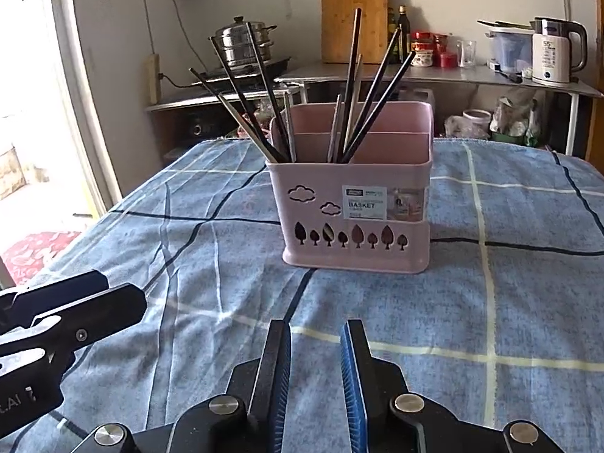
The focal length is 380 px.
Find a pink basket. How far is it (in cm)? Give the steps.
Position in the image: (357, 215)
Opposite edges: (272, 183), (427, 187)
Apparent size = √((427 - 272)² + (187 - 183)²) = 155 px
Physical size ≈ 13.7 cm
Depth = focal length · physical size / apparent size = 380 · 13.7 / 155 = 33.6 cm
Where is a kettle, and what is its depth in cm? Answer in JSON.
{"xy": [550, 42], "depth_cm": 92.5}
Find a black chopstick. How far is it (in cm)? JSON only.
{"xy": [360, 133], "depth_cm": 28.4}
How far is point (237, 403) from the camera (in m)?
0.078
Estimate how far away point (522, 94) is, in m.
1.266
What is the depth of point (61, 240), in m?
1.955
